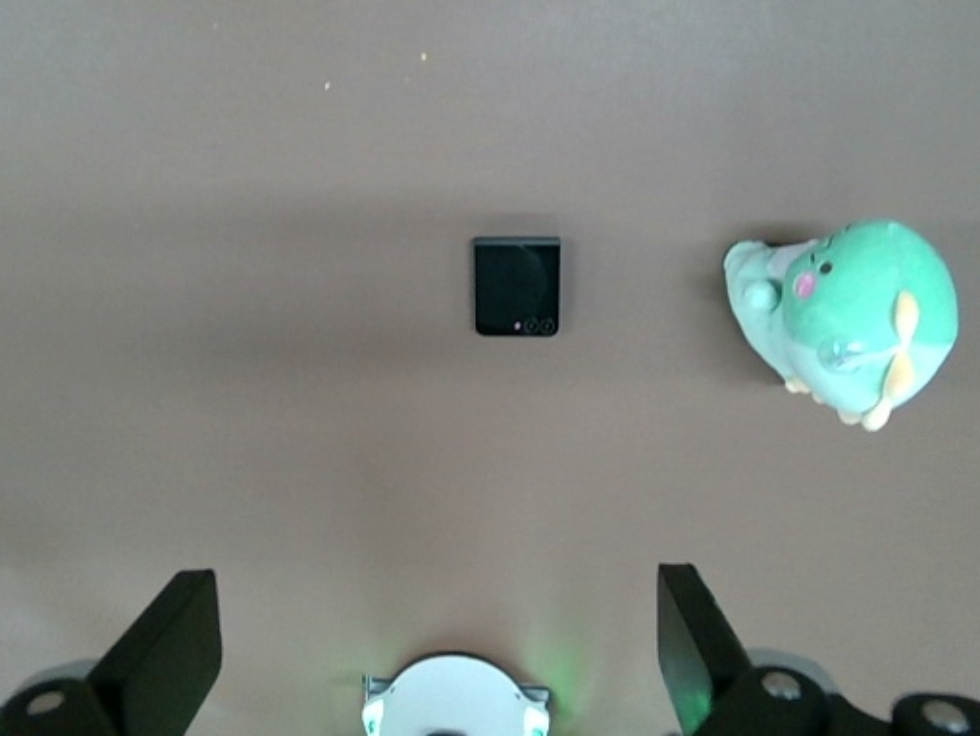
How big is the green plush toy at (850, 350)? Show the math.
True size ≈ 12.6 cm
Opposite edges: (832, 236), (863, 427)
Apparent size = sqrt((863 - 832)^2 + (427 - 236)^2) = 193 px
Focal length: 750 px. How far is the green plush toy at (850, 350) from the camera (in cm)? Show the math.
Depth = focal length * true size / apparent size = 750 * 12.6 / 193 = 49.0 cm
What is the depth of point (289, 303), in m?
0.645
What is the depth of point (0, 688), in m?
0.784
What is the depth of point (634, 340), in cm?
63.8
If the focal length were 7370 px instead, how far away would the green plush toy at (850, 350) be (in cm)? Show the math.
Depth = focal length * true size / apparent size = 7370 * 12.6 / 193 = 481.2 cm
